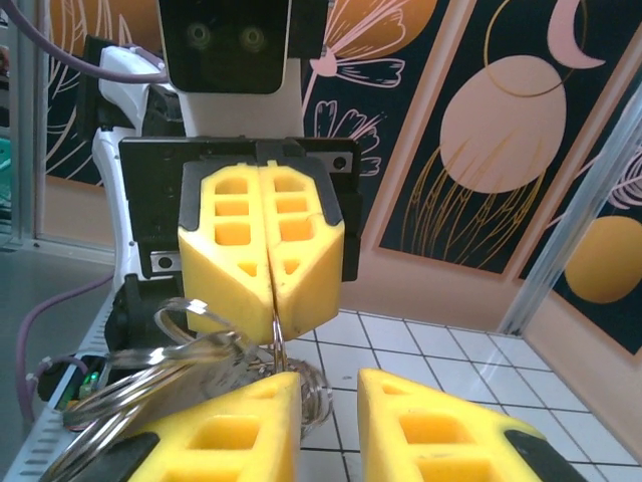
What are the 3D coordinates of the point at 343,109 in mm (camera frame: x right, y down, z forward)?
(39, -229, 672)

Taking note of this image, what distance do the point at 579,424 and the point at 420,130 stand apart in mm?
568

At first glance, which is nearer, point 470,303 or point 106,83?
point 106,83

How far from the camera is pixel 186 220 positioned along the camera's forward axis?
11.6 cm

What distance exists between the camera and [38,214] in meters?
0.650

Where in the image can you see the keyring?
(277, 329)

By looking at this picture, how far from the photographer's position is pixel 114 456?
0.193 ft

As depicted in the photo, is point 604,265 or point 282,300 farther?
point 604,265

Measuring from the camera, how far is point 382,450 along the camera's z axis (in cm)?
6.0

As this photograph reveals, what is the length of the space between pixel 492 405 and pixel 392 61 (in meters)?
0.582

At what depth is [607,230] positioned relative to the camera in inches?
30.76

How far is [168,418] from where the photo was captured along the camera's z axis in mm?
69

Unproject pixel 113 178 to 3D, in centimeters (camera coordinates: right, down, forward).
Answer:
(-23.0, -7.4, 43.8)

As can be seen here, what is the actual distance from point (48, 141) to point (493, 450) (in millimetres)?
740

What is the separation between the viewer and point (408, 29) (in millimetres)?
635

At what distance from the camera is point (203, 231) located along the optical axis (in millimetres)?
114

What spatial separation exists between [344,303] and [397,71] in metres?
0.462

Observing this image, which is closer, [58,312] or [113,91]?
[113,91]
